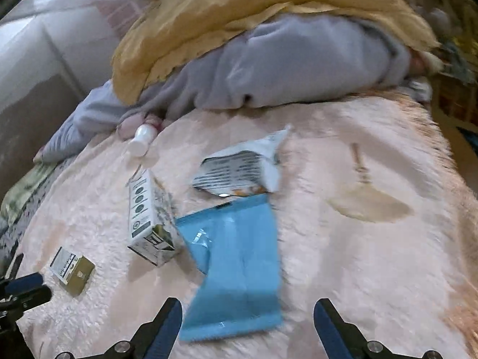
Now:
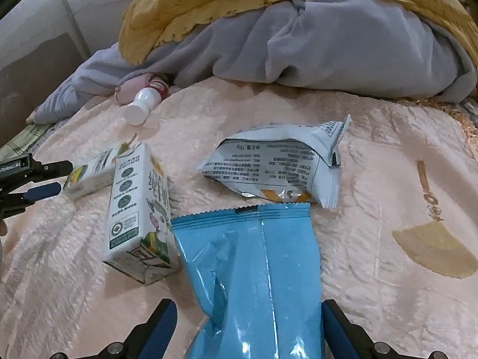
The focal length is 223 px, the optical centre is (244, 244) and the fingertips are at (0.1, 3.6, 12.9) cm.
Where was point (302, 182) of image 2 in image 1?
[256, 179]
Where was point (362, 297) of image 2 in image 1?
[306, 246]
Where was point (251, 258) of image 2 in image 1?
[229, 235]
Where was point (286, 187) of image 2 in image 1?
[249, 185]
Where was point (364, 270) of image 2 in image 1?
[307, 229]
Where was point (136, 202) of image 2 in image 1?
[147, 207]
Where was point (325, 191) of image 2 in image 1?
[272, 181]
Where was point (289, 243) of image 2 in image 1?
[254, 222]
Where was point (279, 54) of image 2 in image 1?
[237, 85]
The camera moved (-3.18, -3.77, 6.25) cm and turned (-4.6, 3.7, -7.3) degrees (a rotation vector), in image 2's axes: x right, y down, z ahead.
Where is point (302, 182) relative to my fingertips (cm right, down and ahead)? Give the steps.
Same point in image 1: (256, 179)
Lens distortion: small
Without the rotation = (256, 179) rotated by (4.6, -3.7, 7.3) degrees = (251, 161)
Shift in x = 251 − 302 = -51 px
Pixels from centre = 251 − 244 = 7 px
Depth = (focal length × move right − pixels from centre × move ahead) ÷ shift = (223 × (-3.18) − 7 × 6.25) ÷ (-51) = (-709.14 − 43.75) ÷ (-51) = -752.89 ÷ (-51) = 14.8 cm
Right of the camera ≈ 4.1 cm
Down from the camera ≈ -4.3 cm
From the fingertips = (right, down, depth) − fingertips = (4.1, -4.3, 14.8) − (0.1, 3.6, 12.9) = (4.0, -7.9, 1.9) cm
Between the fingers? no
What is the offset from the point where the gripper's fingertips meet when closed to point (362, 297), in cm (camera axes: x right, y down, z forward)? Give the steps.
Same point in image 1: (306, 246)
Lens distortion: too large to triangulate
Depth by eye ≈ 11.1 cm
Right of the camera ≈ 6.7 cm
Down from the camera ≈ 3.0 cm
From the fingertips = (right, down, depth) − fingertips = (6.7, 3.0, 11.1) − (0.1, 3.6, 12.9) = (6.6, -0.6, -1.8) cm
Between the fingers? no
